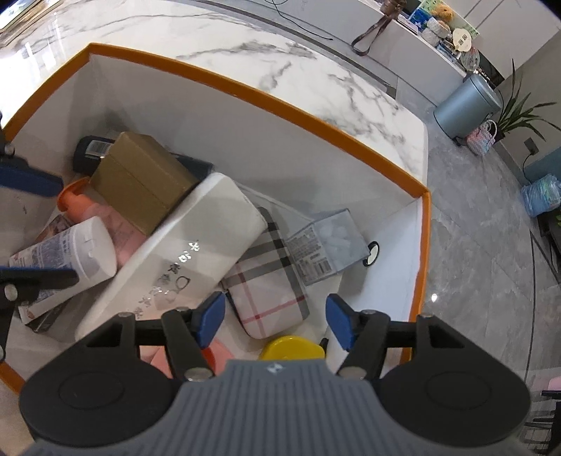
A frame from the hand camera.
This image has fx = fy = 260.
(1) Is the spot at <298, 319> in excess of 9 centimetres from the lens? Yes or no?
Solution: Yes
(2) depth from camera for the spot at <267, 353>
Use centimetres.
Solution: 19.0 centimetres
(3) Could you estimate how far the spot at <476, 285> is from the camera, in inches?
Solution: 35.3 inches
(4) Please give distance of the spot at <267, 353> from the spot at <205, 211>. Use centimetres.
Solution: 11.6 centimetres
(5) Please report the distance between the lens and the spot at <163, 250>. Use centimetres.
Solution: 14.9 centimetres
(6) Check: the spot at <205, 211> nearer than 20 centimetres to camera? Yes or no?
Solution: Yes
